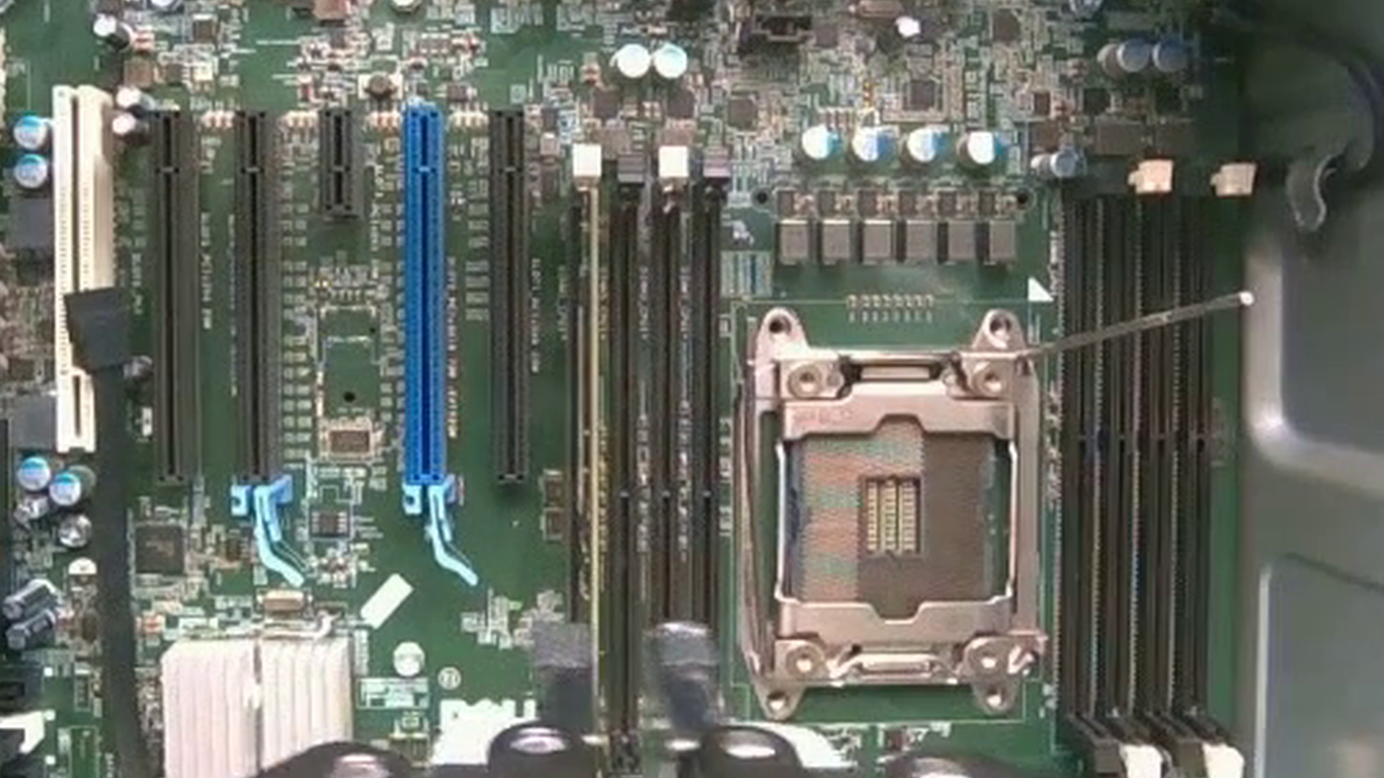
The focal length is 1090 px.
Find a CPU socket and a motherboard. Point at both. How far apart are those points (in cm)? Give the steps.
CPU socket: pixel (883, 509), depth ≈ 27.3 cm
Motherboard: pixel (365, 343), depth ≈ 27.1 cm
Difference across the image ≈ 13.7 cm
Depth difference = 27.3 - 27.1 = 0.2 cm
Distance = √(difference across the image² + depth difference²) = √(13.7² + 0.2²) = 13.7 cm
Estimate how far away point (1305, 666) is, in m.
0.259
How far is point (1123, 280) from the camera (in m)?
0.274
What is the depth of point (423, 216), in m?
0.265
